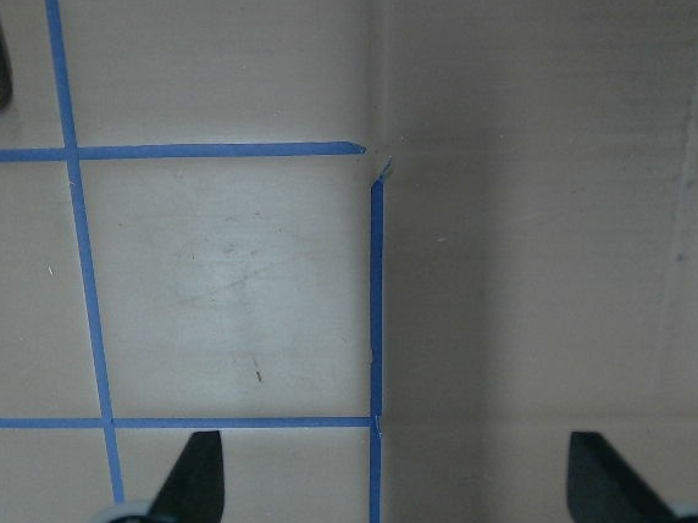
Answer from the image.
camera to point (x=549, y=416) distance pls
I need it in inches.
19.3
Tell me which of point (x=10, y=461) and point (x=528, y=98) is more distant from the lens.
point (x=10, y=461)
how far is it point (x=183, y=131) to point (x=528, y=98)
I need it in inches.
10.4
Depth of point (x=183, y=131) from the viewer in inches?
17.0
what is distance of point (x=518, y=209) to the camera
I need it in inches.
17.7
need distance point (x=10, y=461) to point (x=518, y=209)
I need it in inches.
19.5
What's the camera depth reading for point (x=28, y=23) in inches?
16.3
